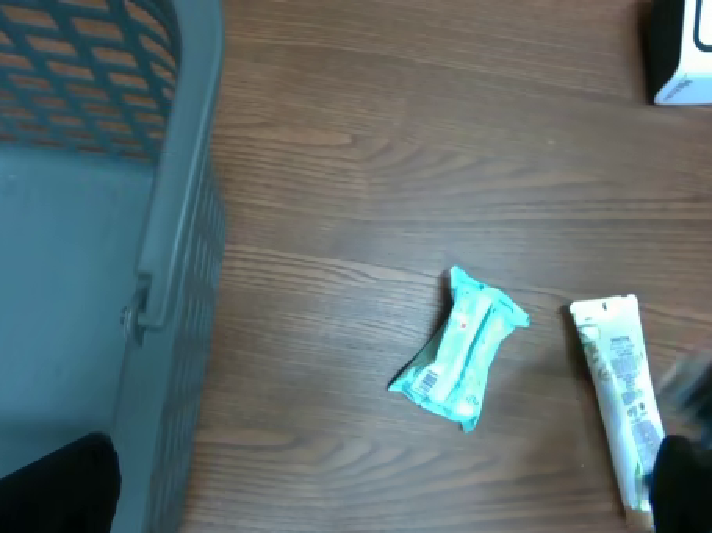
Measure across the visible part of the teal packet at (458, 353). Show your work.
Real size ≈ 12.2 cm
Edge pixels: (429, 410), (493, 288)
Apparent size = √((493 - 429)² + (410 - 288)²) = 138 px
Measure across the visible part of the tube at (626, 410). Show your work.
Real size ≈ 5.0 cm
Edge pixels: (601, 416), (656, 404)
Apparent size = √((656 - 601)² + (416 - 404)²) = 56 px
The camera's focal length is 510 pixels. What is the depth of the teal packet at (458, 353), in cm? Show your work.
Depth = focal length × real size / apparent size = 510 × 12.2 / 138 = 45.1 cm
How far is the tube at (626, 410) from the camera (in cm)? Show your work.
Depth = focal length × real size / apparent size = 510 × 5.0 / 56 = 45.5 cm
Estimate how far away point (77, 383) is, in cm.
43.3
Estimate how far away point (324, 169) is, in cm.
48.5
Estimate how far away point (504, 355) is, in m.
0.478
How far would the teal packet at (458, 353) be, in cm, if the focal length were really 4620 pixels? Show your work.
Depth = focal length × real size / apparent size = 4620 × 12.2 / 138 = 408.4 cm
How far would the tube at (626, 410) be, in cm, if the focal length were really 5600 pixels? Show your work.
Depth = focal length × real size / apparent size = 5600 × 5.0 / 56 = 500.0 cm
